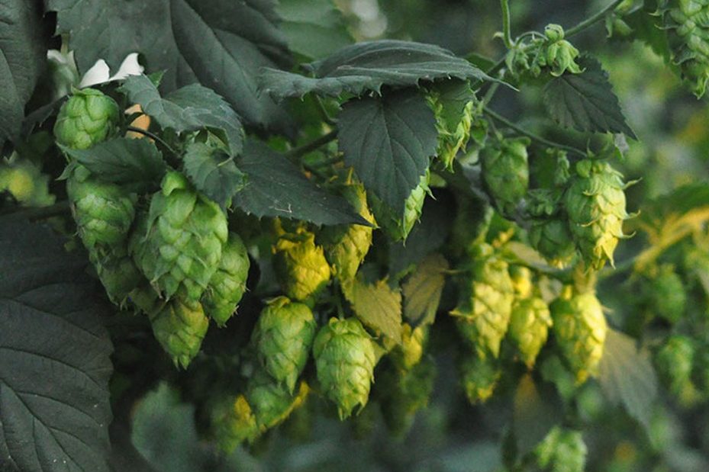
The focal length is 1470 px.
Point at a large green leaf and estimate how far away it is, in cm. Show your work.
Location: (372, 69)
Endpoints: (259, 82), (482, 72)
Span in pixels = sqrt((482 - 259)^2 + (82 - 72)^2) = 223 px
Actual span: about 8.7 cm
Distance from the camera = focal length * actual span / span in pixels = 1470 * 8.7 / 223 = 57.3 cm
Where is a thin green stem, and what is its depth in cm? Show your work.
Location: (530, 133)
Endpoints: (484, 110), (585, 155)
Span in pixels = sqrt((585 - 484)^2 + (155 - 110)^2) = 111 px
Actual span: about 5.0 cm
Distance from the camera = focal length * actual span / span in pixels = 1470 * 5.0 / 111 = 66.2 cm
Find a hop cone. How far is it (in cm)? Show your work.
Location: (179, 240)
Endpoints: (177, 293), (182, 174)
Span in pixels = sqrt((182 - 177)^2 + (293 - 174)^2) = 119 px
Actual span: about 4.2 cm
Distance from the camera = focal length * actual span / span in pixels = 1470 * 4.2 / 119 = 51.9 cm
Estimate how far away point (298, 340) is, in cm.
60.2
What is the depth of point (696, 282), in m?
0.833
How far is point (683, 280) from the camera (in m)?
0.838
